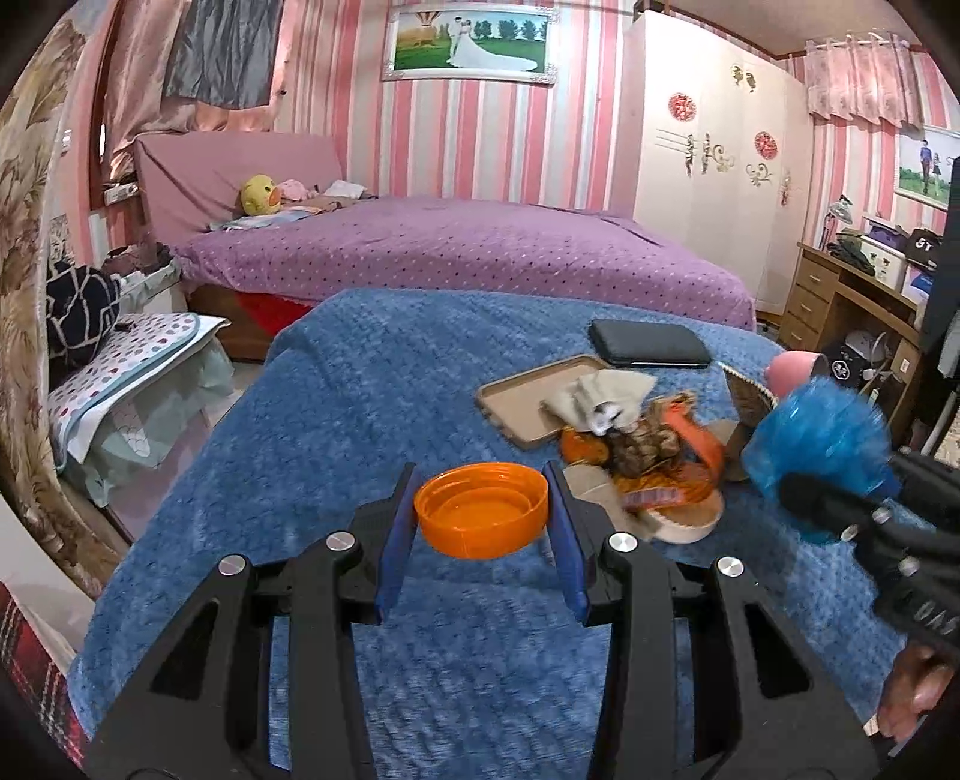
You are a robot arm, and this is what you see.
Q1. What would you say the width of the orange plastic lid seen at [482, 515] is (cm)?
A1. 3.8 cm

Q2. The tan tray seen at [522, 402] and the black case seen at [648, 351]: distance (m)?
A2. 0.176 m

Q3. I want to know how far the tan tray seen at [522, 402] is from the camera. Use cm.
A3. 30.7 cm

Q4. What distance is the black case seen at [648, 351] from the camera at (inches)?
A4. 15.0 in

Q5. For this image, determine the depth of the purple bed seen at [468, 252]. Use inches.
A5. 38.4 in

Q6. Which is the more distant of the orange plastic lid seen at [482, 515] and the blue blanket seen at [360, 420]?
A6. The blue blanket

